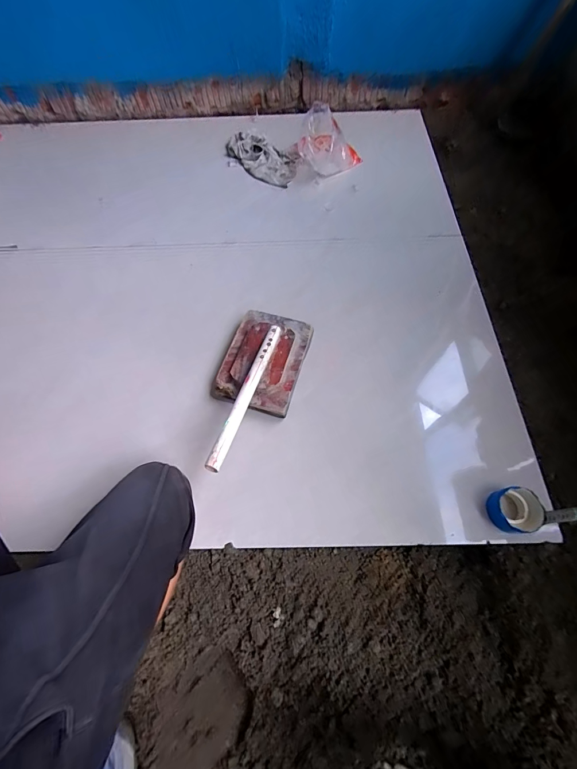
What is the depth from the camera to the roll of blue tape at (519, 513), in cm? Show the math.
Edge pixels: (485, 511), (546, 511)
Real size across the line of sight ≈ 10.6 cm
Size in pixels = 546 - 485 = 61 px
Focal length ≈ 340 px
Depth = focal length × real size / size in pixels = 340 × 10.6 / 61 = 59.1 cm
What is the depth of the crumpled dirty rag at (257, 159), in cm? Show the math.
Edge pixels: (229, 138), (293, 180)
Real size across the line of sight ≈ 23.8 cm
Size in pixels = √((293 - 229)² + (180 - 138)²) = 77 px
Depth = focal length × real size / size in pixels = 340 × 23.8 / 77 = 105.1 cm
